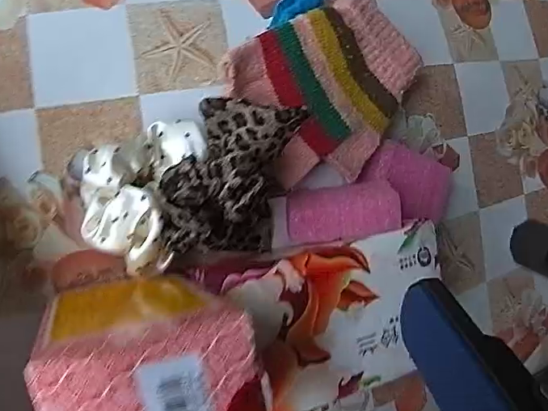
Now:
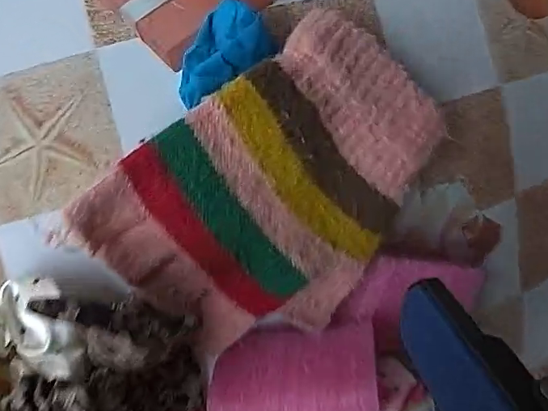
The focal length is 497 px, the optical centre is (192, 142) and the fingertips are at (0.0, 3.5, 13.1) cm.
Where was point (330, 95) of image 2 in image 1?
[360, 30]
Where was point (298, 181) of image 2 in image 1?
[344, 71]
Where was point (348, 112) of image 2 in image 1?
[369, 41]
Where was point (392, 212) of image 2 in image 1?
[393, 107]
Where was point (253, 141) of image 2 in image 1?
[323, 42]
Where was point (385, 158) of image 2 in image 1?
[389, 70]
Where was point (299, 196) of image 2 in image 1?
[345, 79]
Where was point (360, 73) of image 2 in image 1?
[374, 23]
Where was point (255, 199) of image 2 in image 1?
[323, 75]
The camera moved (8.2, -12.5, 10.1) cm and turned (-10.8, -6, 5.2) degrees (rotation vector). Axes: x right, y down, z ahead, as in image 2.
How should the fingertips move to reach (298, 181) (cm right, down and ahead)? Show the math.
In image 1: (344, 71)
Lens distortion: small
Corrected for the turn = (344, 71) rotated by (10.8, 6, -5.2) degrees = (400, -51)
Parallax in y = -51 - 181 = -232 px
Pixels from centre = -51 - 142 = -193 px
Depth = (focal length · move down - pixels from centre · move ahead) / parallax = (497 · (-12.5) - (-193) · 10.1) / (-232) = (-6212.5 - (-1949.3)) / (-232) = -4263.2 / (-232) = 18.4 cm
Right of the camera = (x - centre x) · depth / focal length = (298 - 192) · 18.4 / 497 = 3.9 cm
Down from the camera = (y - centre y) · depth / focal length = (181 - 142) · 18.4 / 497 = 1.4 cm
Offset = (right, down, depth) - fingertips = (3.9, 1.4, 18.4) - (0.0, 3.5, 13.1) = (3.9, -2.1, 5.3) cm
Would closing now pinch that exact spot? no
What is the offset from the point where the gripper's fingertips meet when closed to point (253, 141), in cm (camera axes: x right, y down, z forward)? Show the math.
In image 1: (323, 42)
Lens distortion: small
Corrected for the turn = (323, 42) rotated by (10.8, 6, -5.2) degrees = (376, -81)
Parallax in y = -81 - 141 = -222 px
Pixels from centre = -81 - 142 = -223 px
Depth = (focal length · move down - pixels from centre · move ahead) / parallax = (497 · (-12.5) - (-223) · 10.1) / (-222) = (-6212.5 - (-2252.3)) / (-222) = -3960.2 / (-222) = 17.8 cm
Right of the camera = (x - centre x) · depth / focal length = (253 - 192) · 17.8 / 497 = 2.2 cm
Down from the camera = (y - centre y) · depth / focal length = (141 - 142) · 17.8 / 497 = 0.0 cm
Offset = (right, down, depth) - fingertips = (2.2, 0.0, 17.8) - (0.0, 3.5, 13.1) = (2.2, -3.5, 4.7) cm
Would closing now pinch that exact spot? no
